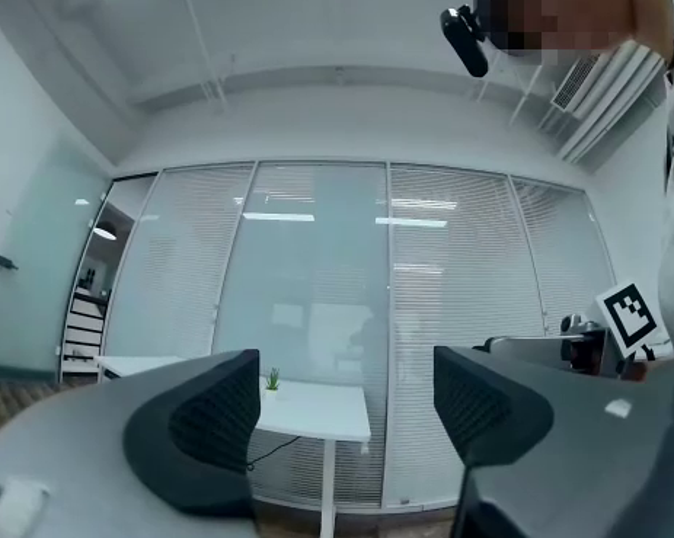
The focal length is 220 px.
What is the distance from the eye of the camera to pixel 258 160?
5.425ft

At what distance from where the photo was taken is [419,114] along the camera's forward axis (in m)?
1.745

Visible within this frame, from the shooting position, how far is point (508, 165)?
1533mm

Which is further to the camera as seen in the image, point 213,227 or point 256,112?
point 256,112

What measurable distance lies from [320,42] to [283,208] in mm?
1589

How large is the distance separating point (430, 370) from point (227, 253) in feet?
4.884

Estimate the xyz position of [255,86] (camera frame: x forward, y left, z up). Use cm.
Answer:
(195.1, 98.7, 205.5)

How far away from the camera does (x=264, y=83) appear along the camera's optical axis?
1.922 metres

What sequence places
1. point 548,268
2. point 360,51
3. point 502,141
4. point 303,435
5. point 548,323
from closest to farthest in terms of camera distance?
point 303,435 → point 548,323 → point 548,268 → point 360,51 → point 502,141

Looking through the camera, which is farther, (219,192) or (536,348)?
(219,192)

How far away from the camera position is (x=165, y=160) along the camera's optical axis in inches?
69.92

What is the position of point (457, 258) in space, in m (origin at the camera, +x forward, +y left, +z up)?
(1.344, -0.809, 0.061)

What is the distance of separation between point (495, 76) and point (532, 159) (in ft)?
3.075

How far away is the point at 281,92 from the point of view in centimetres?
194.8

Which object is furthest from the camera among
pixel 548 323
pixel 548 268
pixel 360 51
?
pixel 360 51

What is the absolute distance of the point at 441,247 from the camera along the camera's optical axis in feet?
4.501

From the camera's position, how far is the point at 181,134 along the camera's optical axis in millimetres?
1874

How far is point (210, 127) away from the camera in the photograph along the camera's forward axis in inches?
73.15

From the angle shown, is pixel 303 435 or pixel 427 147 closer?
pixel 303 435

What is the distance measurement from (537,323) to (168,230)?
287.9 centimetres

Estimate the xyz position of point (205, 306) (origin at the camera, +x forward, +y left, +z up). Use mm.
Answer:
(1368, 870, -260)

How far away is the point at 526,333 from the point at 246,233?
205.2cm

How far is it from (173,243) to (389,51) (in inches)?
97.56
